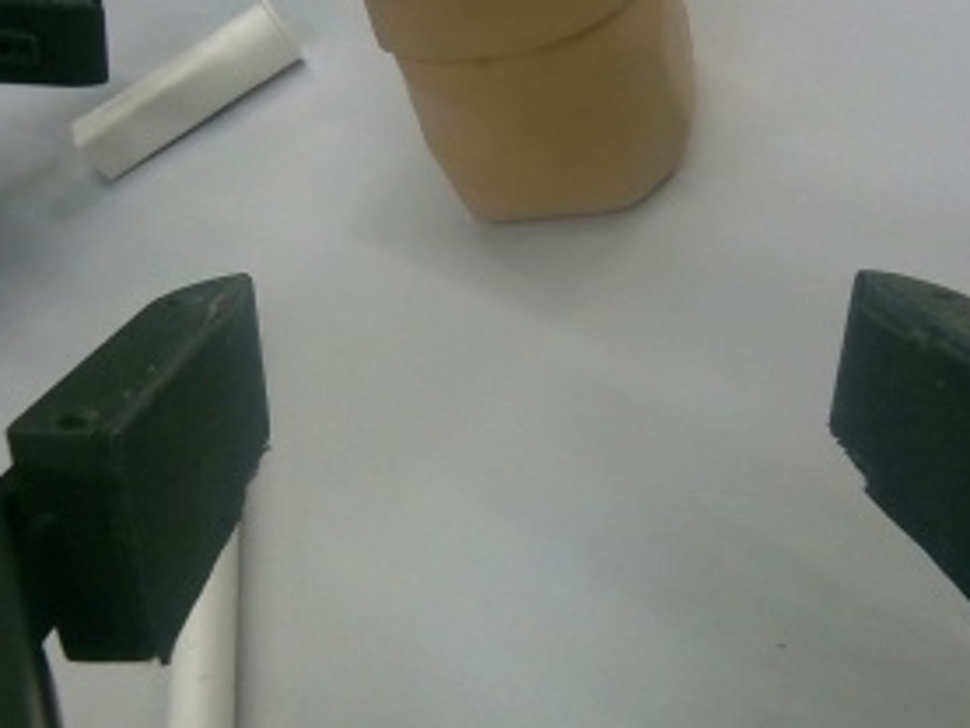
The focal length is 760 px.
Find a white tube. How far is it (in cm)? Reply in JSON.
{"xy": [145, 120], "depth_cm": 28.0}
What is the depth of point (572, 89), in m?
0.164
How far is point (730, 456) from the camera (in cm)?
15.5
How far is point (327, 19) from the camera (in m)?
0.310
